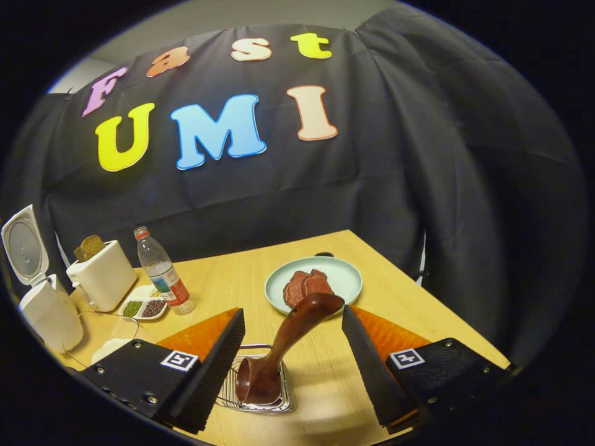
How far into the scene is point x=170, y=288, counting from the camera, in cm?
31.2 cm
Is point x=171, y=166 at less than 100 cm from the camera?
yes
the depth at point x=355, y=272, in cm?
39.3 cm
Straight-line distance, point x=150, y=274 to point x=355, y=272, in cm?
41.5 cm
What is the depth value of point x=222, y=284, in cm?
45.9 cm
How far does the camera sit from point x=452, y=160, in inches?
19.3 in
